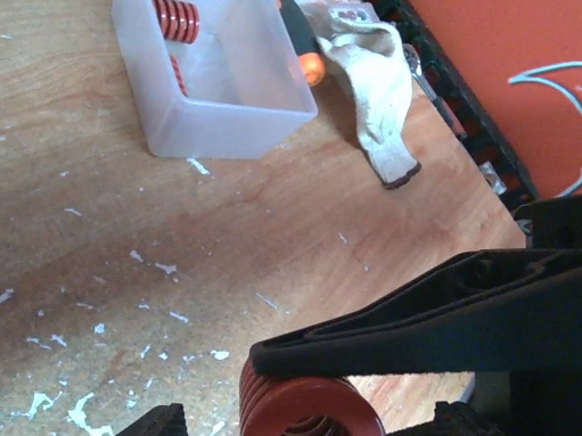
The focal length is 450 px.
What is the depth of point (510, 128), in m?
0.628
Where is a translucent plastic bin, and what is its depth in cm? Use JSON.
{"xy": [227, 79], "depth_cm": 37.8}
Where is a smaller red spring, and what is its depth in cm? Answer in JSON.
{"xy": [179, 19], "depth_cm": 33.4}
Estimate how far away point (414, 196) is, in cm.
47.7
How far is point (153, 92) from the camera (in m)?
0.277
